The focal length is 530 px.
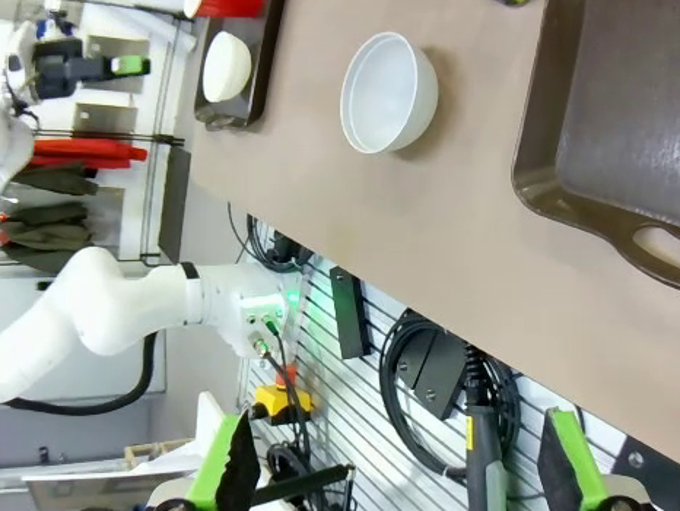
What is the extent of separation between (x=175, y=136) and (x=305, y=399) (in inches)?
129.58

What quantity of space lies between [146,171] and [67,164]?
2.162 feet

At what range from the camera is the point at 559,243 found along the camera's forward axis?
0.363 metres

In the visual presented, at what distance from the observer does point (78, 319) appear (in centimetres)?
77.2

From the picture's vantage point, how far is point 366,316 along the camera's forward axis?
80.1 cm

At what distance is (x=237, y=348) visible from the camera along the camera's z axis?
98.6cm

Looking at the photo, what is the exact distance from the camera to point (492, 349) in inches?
16.34

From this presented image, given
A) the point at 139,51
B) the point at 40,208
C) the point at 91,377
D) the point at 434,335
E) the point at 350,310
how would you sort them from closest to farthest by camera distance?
the point at 434,335 < the point at 350,310 < the point at 139,51 < the point at 40,208 < the point at 91,377

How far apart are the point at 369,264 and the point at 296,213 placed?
6.67 inches

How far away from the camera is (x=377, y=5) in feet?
1.791

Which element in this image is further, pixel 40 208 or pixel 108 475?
pixel 40 208

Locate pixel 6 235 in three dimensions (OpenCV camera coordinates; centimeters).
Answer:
(-248.2, -16.8, 338.9)

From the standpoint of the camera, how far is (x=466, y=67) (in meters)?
0.439

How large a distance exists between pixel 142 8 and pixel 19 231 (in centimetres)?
181.9

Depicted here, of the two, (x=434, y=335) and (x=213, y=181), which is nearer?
(x=434, y=335)

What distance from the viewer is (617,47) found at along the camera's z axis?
0.311 m

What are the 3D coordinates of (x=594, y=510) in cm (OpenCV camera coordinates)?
(4.9, 5.0, 8.7)

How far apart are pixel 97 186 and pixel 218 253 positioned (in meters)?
1.227

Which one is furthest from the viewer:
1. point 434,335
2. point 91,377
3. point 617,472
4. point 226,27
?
point 91,377

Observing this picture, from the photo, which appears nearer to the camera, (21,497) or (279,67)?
(279,67)

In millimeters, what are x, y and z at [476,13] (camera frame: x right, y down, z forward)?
(118, -217, 428)

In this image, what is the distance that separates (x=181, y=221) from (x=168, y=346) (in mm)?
1116

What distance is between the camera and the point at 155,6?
3106mm
